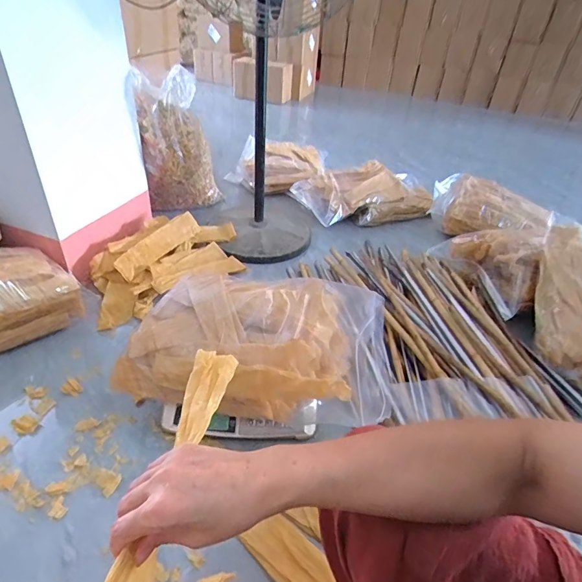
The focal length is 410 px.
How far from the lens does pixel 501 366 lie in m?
0.951

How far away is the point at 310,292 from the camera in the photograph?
0.805m

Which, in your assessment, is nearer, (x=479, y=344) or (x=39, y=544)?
(x=39, y=544)

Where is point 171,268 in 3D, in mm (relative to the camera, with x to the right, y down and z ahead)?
(-362, -68, 1241)

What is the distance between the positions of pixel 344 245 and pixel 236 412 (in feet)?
2.976

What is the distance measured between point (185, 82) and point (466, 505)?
1.268 meters

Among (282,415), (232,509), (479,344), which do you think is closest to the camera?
(232,509)

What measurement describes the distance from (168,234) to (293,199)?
55.1 cm

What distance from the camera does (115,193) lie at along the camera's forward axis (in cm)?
146.4

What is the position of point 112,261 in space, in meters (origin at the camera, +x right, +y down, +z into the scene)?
(-0.529, -0.087, 1.215)

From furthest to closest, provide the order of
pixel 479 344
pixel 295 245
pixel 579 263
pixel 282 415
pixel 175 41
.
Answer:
1. pixel 175 41
2. pixel 295 245
3. pixel 579 263
4. pixel 479 344
5. pixel 282 415

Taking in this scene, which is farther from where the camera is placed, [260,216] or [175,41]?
[175,41]

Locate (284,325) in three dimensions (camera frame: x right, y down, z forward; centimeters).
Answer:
(-1.3, 6.6, 77.5)

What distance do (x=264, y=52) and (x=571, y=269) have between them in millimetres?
1067

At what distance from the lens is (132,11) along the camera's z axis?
1458 millimetres

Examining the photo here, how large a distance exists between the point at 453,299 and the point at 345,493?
0.929m

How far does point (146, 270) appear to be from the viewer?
1232 millimetres

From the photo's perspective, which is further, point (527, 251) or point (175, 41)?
point (175, 41)

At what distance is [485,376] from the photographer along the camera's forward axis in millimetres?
919

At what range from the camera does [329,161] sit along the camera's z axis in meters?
2.061

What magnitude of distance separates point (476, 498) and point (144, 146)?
1.348m

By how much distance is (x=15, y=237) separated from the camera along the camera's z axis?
112.9 centimetres

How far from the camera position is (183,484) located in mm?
308
